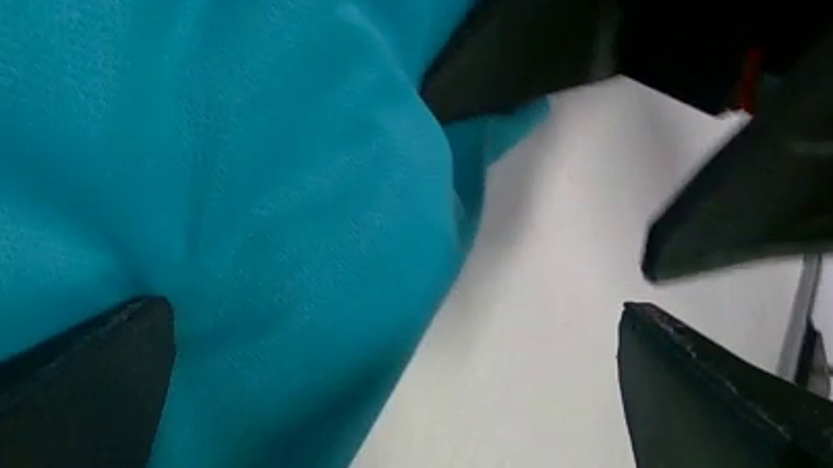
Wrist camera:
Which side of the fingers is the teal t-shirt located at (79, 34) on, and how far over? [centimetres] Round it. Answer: 5 cm to the left
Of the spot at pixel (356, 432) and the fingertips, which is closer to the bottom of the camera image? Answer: The spot at pixel (356, 432)
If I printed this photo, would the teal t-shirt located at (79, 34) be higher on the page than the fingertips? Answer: Yes
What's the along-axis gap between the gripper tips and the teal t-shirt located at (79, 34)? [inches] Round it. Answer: Approximately 1 in
